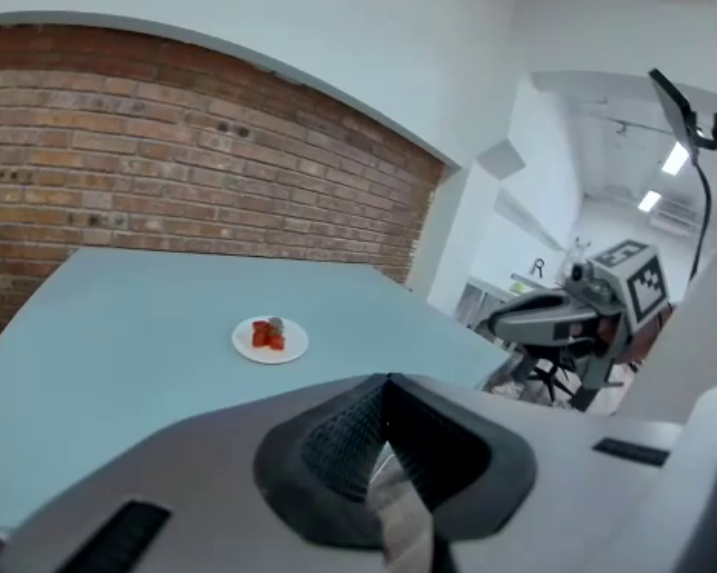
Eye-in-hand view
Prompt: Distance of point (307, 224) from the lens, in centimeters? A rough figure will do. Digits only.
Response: 94

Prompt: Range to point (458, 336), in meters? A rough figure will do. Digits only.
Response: 0.70

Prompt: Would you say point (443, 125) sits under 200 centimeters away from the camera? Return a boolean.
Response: true

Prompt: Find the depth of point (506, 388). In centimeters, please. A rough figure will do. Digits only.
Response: 141

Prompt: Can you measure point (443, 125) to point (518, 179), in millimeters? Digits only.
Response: 1089

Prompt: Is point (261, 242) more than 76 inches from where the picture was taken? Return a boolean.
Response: false

